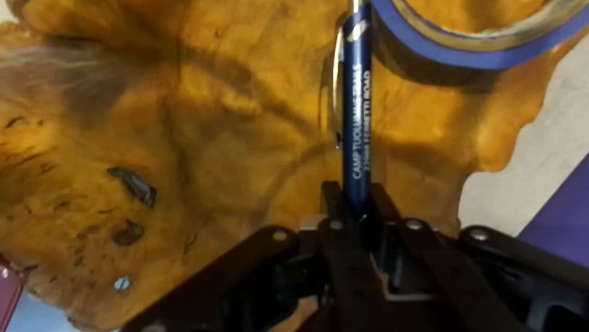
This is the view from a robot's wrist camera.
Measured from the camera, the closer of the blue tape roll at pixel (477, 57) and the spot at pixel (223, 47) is the blue tape roll at pixel (477, 57).
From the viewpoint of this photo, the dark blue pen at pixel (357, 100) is 6 inches away.
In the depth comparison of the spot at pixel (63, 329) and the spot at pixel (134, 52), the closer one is the spot at pixel (134, 52).
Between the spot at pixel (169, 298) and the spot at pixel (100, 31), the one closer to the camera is the spot at pixel (169, 298).
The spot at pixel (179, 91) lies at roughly 7 inches from the camera.
